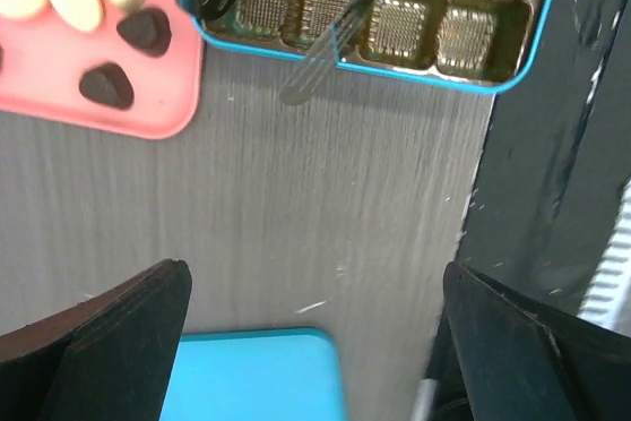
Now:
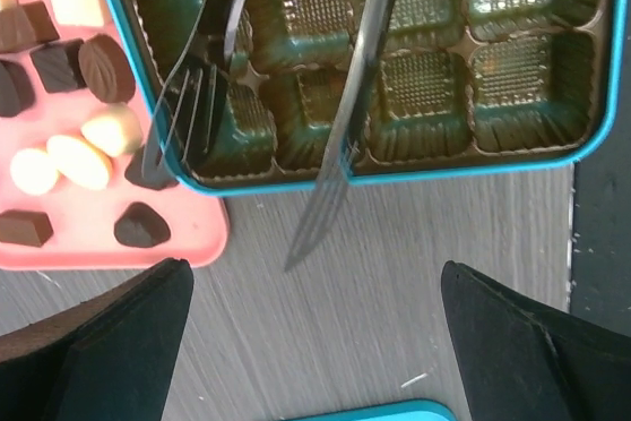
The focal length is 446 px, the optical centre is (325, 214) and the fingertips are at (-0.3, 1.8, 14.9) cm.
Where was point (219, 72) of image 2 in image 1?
out of view
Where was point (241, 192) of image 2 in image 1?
[242, 49]
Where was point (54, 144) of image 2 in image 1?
out of view
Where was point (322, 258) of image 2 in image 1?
[269, 163]
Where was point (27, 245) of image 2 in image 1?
out of view
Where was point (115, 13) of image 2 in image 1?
out of view
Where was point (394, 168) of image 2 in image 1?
[374, 64]
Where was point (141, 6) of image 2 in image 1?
out of view
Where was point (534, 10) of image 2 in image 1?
out of view
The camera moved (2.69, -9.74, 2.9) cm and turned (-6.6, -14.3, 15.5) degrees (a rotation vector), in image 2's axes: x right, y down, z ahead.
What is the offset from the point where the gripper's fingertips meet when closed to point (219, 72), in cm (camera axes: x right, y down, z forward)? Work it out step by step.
Match in image 1: out of view, so can't triangulate
Estimated depth: about 18.9 cm
Right of the camera = (x - centre x) * depth / focal length = (219 - 325) * 18.9 / 446 = -4.5 cm
Down from the camera = (y - centre y) * depth / focal length = (72 - 214) * 18.9 / 446 = -6.0 cm
From the fingertips = (right, down, depth) - fingertips = (-4.5, -6.0, 18.9) - (-0.3, 1.8, 14.9) = (-4.2, -7.8, 4.0) cm
Is that point where the fingertips would close? no
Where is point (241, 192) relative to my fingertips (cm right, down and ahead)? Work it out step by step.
Match in image 1: (242, 49)
Lens distortion: small
With the camera's turn undone = (242, 49) rotated by (6.6, 14.3, -15.5) degrees = (303, 8)
Disparity in y = 8 - 192 = -184 px
Pixels from centre = 8 - 214 = -206 px
Depth = (focal length * move down - pixels from centre * move ahead) / disparity = (446 * (-9.74) - (-206) * 2.9) / (-184) = (-4344.04 - (-597.4)) / (-184) = -3746.64 / (-184) = 20.4 cm
Right of the camera = (x - centre x) * depth / focal length = (241 - 325) * 20.4 / 446 = -3.8 cm
Down from the camera = (y - centre y) * depth / focal length = (192 - 214) * 20.4 / 446 = -1.0 cm
From the fingertips = (right, down, depth) - fingertips = (-3.8, -1.0, 20.4) - (-0.3, 1.8, 14.9) = (-3.5, -2.8, 5.5) cm
Is that point where the fingertips would close? no
